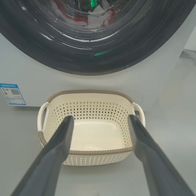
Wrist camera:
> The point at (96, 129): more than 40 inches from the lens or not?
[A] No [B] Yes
[A] No
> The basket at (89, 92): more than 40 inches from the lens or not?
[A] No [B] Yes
[A] No
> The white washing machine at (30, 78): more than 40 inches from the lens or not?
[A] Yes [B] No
[B] No
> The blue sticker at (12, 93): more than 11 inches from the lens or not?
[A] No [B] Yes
[B] Yes
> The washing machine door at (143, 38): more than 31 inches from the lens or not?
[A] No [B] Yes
[A] No
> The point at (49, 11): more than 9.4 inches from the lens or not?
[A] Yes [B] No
[A] Yes
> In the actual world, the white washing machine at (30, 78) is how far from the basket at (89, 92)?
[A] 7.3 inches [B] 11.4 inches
[A] 7.3 inches
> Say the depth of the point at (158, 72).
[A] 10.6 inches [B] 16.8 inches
[B] 16.8 inches
